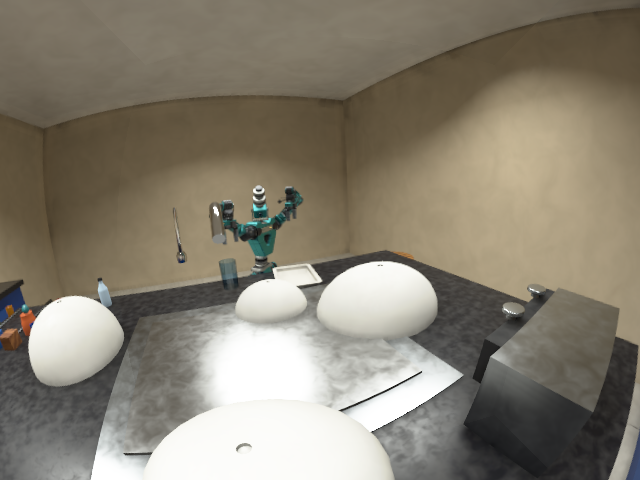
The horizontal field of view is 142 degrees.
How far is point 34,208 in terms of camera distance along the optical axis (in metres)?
2.378

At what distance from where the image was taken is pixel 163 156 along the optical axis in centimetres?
362.2

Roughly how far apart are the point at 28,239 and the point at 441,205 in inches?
245.40

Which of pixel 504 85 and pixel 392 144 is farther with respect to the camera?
pixel 392 144

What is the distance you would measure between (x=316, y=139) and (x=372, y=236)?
2.114 metres

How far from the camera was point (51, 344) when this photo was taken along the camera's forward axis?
20.65 inches

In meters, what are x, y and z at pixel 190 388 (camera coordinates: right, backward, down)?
(-0.403, -0.644, 0.463)

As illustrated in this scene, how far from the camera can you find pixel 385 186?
404.3 cm

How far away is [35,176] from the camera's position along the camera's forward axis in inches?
92.89

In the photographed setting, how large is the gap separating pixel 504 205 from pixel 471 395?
2.352 m

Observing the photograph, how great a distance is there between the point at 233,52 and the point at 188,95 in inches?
63.03

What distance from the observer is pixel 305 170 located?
4.719 meters

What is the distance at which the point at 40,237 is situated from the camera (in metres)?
2.542

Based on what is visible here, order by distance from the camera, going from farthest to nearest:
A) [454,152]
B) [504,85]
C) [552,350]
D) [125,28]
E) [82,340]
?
1. [454,152]
2. [504,85]
3. [125,28]
4. [82,340]
5. [552,350]

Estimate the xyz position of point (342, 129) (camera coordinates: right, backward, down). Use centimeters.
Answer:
(45.2, -485.9, -221.8)

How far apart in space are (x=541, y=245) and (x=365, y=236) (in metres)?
3.224

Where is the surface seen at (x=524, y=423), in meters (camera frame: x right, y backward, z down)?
(0.428, -0.321, 0.384)

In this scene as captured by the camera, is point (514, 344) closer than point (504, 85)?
Yes

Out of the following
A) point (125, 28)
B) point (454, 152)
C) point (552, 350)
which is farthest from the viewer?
point (454, 152)

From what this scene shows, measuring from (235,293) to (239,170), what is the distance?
10.884 ft

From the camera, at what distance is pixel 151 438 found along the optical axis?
42.8 centimetres

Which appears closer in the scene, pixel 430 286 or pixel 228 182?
pixel 430 286

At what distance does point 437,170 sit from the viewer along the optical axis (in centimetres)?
300.0
